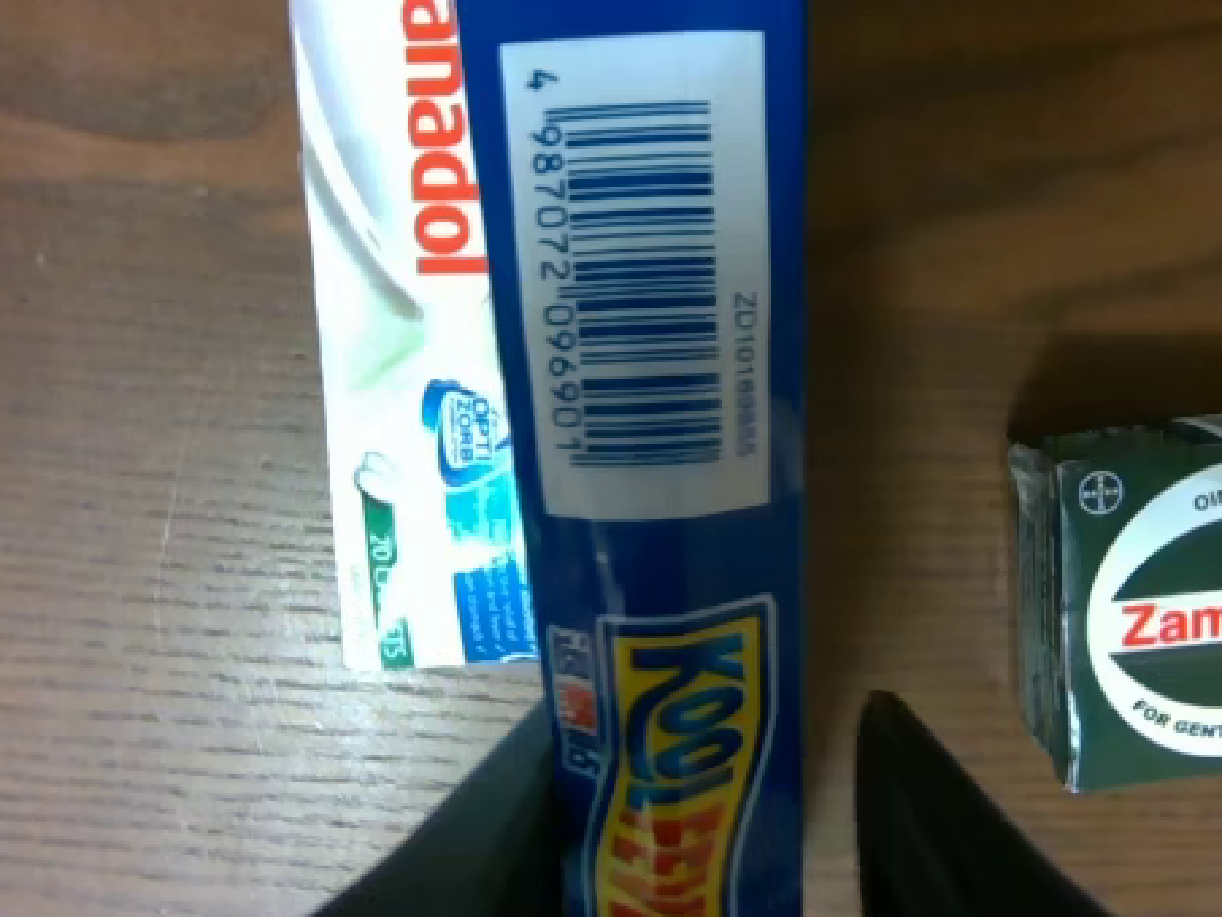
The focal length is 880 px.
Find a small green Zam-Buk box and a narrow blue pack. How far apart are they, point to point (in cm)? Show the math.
Small green Zam-Buk box: at (1209, 536), depth: about 15.0 cm
Narrow blue pack: at (633, 52), depth: about 6.0 cm
Offset in the image plane: about 10.0 cm
Depth offset = 15.0 - 6.0 = 9.0 cm
Straight-line distance = sqrt(offset in the image plane^2 + depth offset^2) = sqrt(10.0^2 + 9.0^2) = 13.5 cm
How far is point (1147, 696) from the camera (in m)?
0.155
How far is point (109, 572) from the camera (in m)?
0.174
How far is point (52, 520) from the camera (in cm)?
17.2
